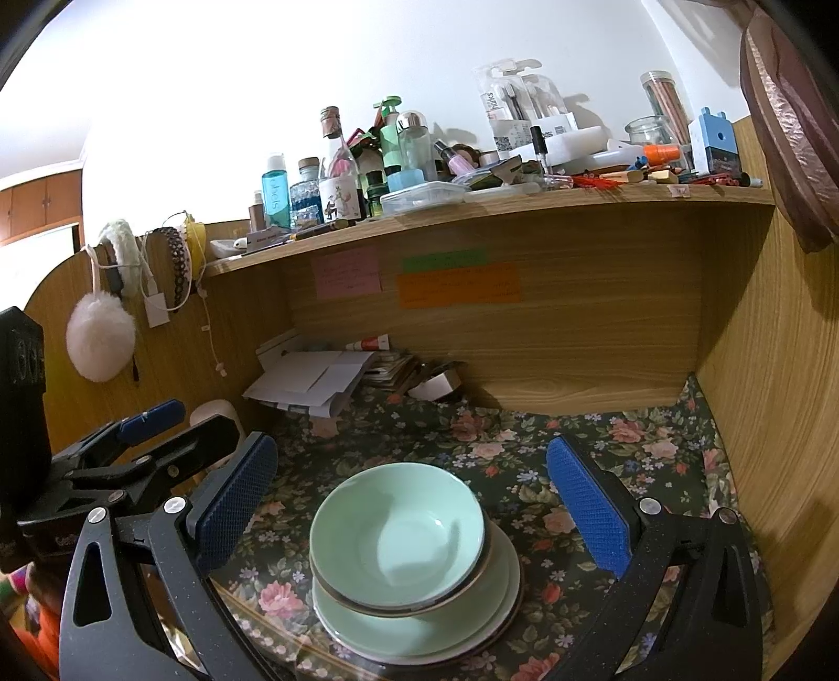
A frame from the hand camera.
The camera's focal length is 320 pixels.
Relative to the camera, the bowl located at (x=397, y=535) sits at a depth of 0.27 m.
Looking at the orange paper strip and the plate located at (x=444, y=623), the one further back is the orange paper strip.
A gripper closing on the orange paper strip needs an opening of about 0.06 m.
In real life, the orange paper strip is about 0.21 m long.
